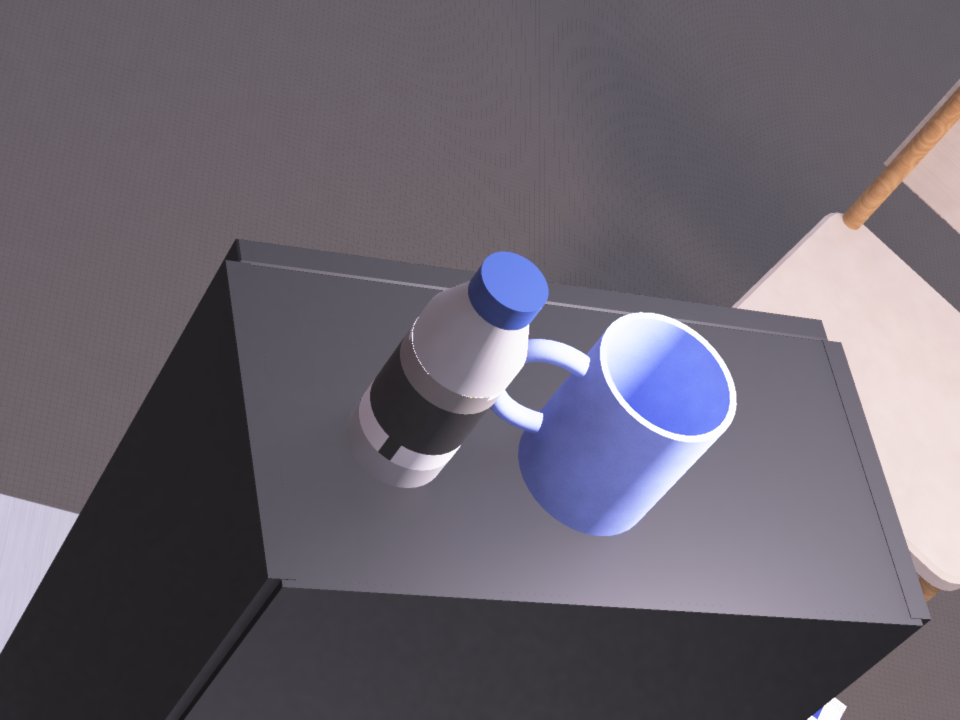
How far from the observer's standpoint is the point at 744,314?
1.074m

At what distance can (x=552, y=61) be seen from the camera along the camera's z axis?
3.483 m

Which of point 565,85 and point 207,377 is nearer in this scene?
point 207,377

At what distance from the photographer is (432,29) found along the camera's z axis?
3.396m

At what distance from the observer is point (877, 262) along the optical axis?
279.6cm

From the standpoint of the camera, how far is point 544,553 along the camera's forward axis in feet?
3.035

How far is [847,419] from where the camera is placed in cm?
106.2

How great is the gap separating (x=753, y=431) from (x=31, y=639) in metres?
0.428

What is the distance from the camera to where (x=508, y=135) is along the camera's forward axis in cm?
332.8

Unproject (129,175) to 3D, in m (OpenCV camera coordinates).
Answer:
(-0.494, -0.260, 2.932)

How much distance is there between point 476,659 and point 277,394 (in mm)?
153

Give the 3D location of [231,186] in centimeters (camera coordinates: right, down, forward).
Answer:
(-35.9, -25.0, 300.4)

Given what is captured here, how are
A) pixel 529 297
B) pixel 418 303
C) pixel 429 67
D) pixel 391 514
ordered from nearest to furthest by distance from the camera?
pixel 529 297 → pixel 391 514 → pixel 418 303 → pixel 429 67

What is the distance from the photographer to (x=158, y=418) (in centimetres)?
100.4

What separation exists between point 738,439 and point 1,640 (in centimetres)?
65.4

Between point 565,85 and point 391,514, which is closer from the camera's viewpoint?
point 391,514

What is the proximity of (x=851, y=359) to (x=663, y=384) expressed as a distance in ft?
5.752
